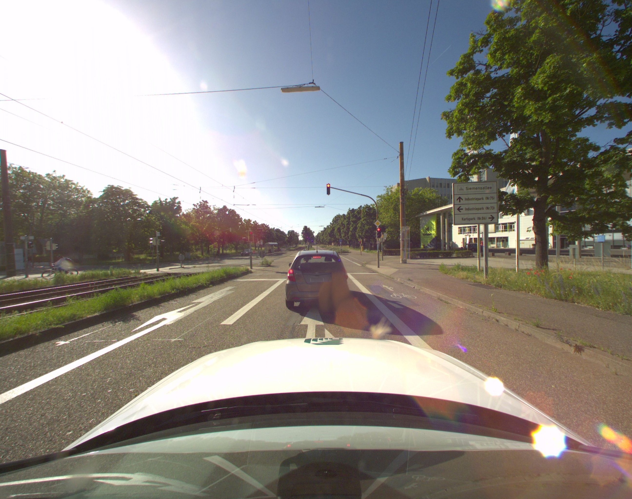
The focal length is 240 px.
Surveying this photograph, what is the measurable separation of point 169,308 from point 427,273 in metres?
12.2

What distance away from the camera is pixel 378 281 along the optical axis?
11190 millimetres

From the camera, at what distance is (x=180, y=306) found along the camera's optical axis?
6.62 m

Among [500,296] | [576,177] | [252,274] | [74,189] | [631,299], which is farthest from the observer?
[74,189]

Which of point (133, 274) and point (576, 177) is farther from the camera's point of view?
point (133, 274)

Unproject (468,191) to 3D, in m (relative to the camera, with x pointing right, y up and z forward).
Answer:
(6.30, 2.37, 10.09)

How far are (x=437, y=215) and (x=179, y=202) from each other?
1999 inches

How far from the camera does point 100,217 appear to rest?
117 feet

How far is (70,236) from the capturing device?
4054cm

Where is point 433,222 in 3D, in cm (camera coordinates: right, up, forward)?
(2324, 519, 4850)

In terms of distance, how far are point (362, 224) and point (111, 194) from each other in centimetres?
4785

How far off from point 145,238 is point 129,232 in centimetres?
230

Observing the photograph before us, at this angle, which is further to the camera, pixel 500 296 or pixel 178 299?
pixel 178 299

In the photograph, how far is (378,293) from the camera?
8.09 meters

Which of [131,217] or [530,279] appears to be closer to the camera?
[530,279]

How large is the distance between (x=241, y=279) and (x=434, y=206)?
52.5 metres

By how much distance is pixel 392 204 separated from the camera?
194ft

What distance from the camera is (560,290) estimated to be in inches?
255

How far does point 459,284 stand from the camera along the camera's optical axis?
9.34 metres

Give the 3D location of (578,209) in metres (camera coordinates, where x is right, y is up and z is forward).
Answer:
(13.06, 1.94, 11.95)

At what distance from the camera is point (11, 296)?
29.8 ft

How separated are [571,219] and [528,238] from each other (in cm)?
6094

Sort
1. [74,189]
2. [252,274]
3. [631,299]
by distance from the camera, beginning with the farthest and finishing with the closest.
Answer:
[74,189] > [252,274] > [631,299]
